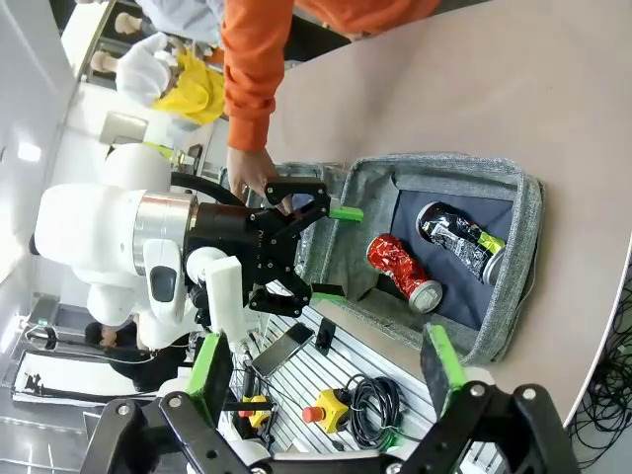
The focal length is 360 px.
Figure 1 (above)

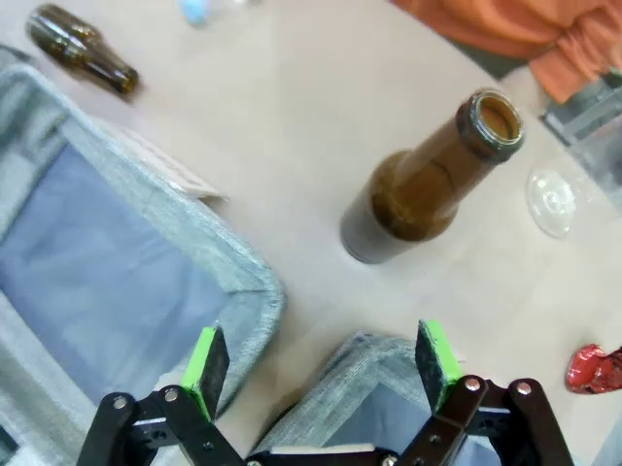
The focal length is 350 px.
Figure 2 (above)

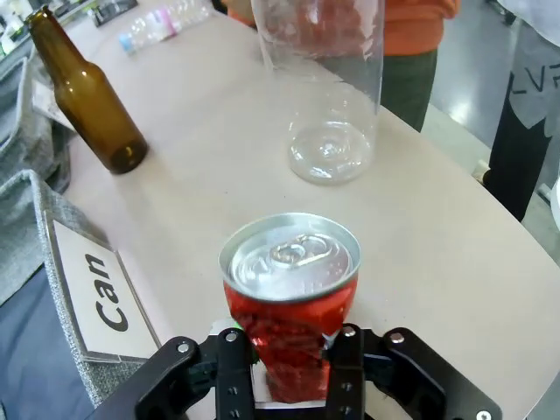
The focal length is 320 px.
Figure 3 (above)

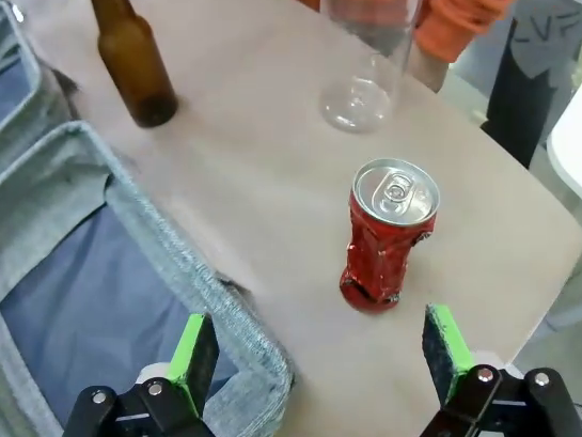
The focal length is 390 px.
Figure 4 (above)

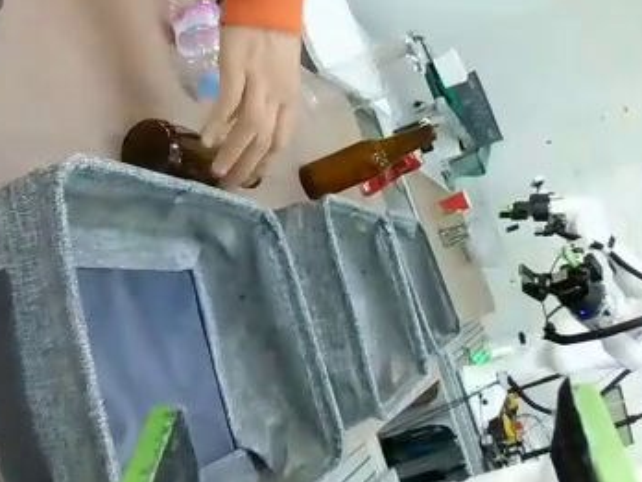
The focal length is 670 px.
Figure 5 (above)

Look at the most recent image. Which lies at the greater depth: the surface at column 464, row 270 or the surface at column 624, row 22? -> the surface at column 624, row 22
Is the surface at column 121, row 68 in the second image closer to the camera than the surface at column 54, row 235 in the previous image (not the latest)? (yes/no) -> yes
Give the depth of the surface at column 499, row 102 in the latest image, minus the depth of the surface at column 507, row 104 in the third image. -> 283.7 centimeters
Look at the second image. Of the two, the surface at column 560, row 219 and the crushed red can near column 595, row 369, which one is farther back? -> the surface at column 560, row 219
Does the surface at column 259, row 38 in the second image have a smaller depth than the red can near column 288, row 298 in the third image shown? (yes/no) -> no
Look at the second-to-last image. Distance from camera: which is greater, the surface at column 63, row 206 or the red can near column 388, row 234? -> the surface at column 63, row 206
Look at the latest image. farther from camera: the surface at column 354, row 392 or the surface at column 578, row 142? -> the surface at column 578, row 142
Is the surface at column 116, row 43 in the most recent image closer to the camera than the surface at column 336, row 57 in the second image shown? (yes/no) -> no
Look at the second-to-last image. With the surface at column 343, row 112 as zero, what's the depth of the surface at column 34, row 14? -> 14.5 centimeters
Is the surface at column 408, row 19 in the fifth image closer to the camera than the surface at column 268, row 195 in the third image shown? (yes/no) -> no
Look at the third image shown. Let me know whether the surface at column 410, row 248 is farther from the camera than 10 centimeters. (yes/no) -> yes
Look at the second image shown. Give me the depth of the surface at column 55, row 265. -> 25.9 centimeters
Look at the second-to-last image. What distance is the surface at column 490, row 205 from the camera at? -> 34.2 centimeters
